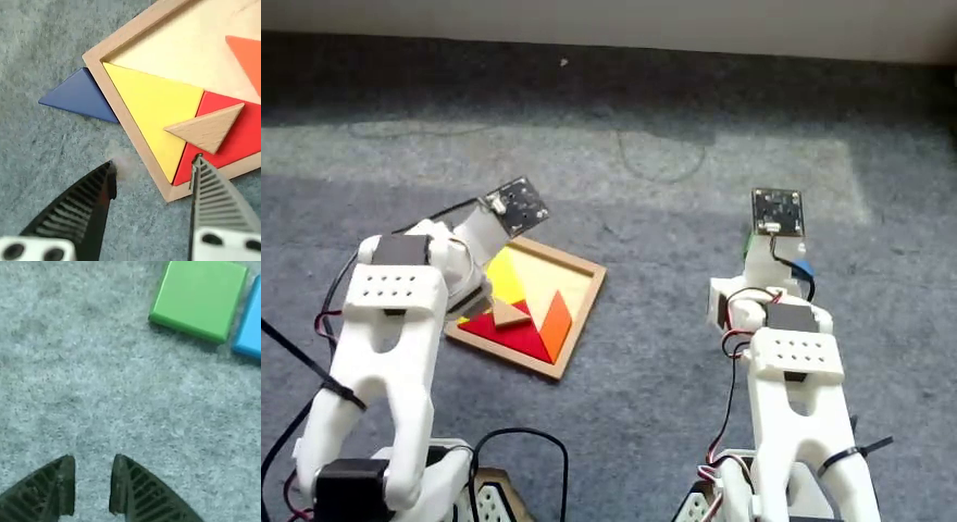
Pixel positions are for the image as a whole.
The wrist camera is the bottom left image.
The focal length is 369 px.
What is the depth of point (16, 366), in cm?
16.9
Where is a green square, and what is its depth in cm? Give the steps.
Location: (200, 292)
Opposite edges: (161, 281), (236, 306)
Apparent span = sqrt((236 - 161)**2 + (306 - 281)**2) = 79 px
Real span ~ 3.5 cm
Depth = focal length * real span / apparent span = 369 * 3.5 / 79 = 16.3 cm
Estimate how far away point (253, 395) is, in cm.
16.6
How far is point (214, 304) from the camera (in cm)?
16.3
